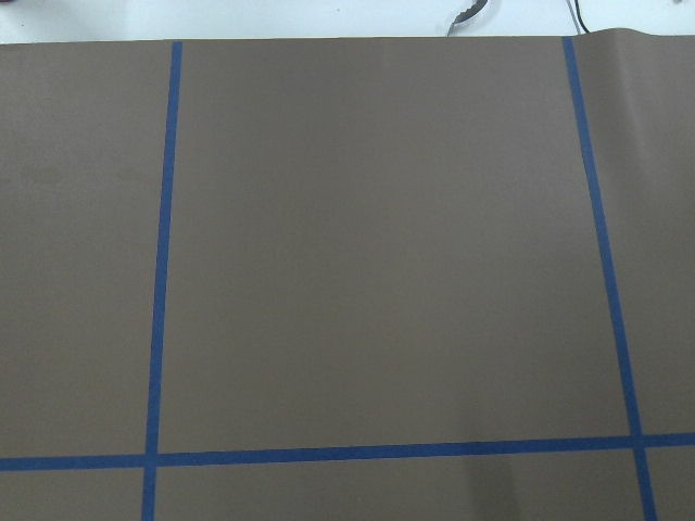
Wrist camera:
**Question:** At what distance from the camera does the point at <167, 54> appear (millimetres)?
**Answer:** 504

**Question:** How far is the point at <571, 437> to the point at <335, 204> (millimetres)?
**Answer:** 284

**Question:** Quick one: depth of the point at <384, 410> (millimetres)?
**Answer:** 420

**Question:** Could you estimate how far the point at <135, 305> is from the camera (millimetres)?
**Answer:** 439

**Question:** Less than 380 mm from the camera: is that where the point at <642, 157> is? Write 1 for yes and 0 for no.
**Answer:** 0

